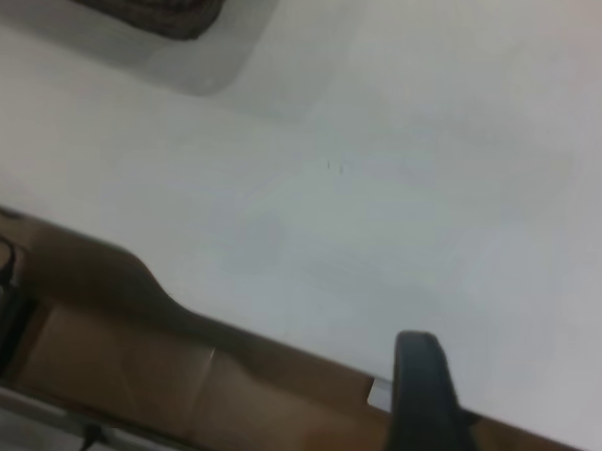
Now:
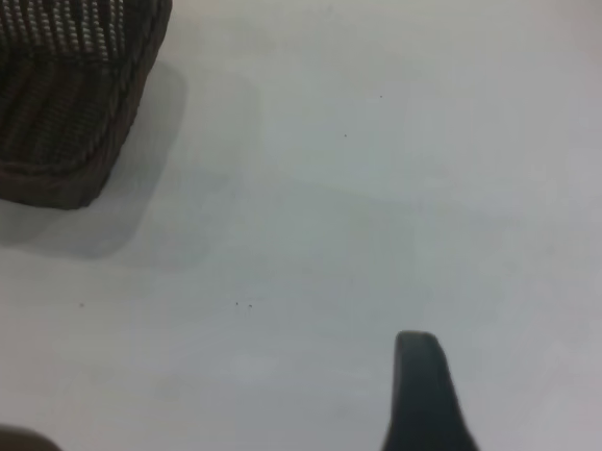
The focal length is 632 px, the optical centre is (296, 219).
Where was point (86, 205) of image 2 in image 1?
[195, 38]
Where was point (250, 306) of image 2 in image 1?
[341, 172]
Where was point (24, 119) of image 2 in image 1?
out of view
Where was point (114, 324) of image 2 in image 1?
[208, 164]
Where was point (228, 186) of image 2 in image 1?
[340, 40]
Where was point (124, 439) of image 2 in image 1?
[206, 272]
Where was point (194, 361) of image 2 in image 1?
[278, 215]
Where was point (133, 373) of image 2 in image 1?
[221, 215]
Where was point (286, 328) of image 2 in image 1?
[373, 200]
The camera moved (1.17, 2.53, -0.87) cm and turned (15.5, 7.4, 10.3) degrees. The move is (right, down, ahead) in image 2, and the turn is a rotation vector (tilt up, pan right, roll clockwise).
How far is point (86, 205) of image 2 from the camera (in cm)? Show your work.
Match in image 1: (195, 38)
Lens distortion: small
Corrected for the turn = (195, 38) rotated by (-15.5, -7.4, -10.3) degrees = (98, 238)
Disparity in y = 238 - 205 = 33 px
Pixels from centre = 238 - 219 = 19 px
Depth = (focal length * move down - pixels from centre * move ahead) / disparity = (632 * 2.53 - 19 * (-0.87)) / 33 = (1598.96 - (-16.53)) / 33 = 1615.49 / 33 = 49.0 cm
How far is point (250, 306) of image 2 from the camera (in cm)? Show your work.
Match in image 1: (341, 172)
Lens distortion: small
Corrected for the turn = (341, 172) rotated by (-15.5, -7.4, -10.3) degrees = (266, 344)
Disparity in y = 344 - 306 = 38 px
Pixels from centre = 344 - 219 = 125 px
Depth = (focal length * move down - pixels from centre * move ahead) / disparity = (632 * 2.53 - 125 * (-0.87)) / 38 = (1598.96 - (-108.75)) / 38 = 1707.71 / 38 = 44.9 cm
